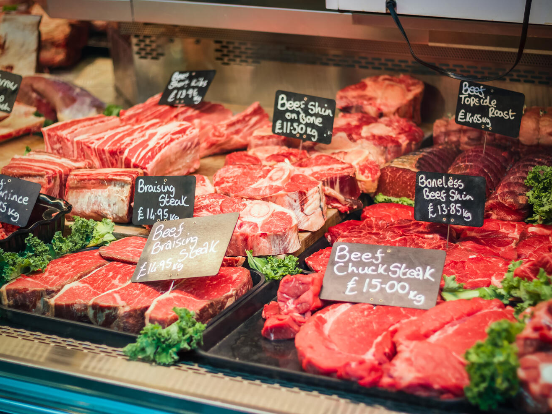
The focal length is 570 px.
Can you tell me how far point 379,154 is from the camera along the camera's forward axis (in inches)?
155

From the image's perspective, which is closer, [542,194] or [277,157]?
[542,194]

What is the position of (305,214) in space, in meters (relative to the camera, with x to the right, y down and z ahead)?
(0.16, 0.04, 3.21)

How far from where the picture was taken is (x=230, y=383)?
2.10 meters

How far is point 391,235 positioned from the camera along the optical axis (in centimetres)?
306

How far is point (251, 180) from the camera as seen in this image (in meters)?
3.43

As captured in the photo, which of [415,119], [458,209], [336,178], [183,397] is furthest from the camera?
[415,119]

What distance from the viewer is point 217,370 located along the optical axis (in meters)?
2.21

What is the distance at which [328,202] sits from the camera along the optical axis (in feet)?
11.4

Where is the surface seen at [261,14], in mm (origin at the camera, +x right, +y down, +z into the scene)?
(-92, -1266, 3735)

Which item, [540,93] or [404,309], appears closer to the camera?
[404,309]

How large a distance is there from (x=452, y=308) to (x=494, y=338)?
0.40m

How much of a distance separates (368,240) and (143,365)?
1.34m

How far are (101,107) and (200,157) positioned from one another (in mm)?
1234

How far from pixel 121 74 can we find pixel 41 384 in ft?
12.1

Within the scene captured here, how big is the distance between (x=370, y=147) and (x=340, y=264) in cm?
163

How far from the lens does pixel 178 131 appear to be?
3.86m

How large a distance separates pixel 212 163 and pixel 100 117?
2.92 ft

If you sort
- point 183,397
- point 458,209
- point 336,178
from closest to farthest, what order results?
point 183,397 < point 458,209 < point 336,178

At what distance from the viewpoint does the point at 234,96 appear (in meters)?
5.17

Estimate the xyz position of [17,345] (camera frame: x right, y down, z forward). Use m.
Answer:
(-1.09, 0.58, 2.40)

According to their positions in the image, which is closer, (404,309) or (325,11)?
(404,309)

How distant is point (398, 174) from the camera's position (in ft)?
11.9
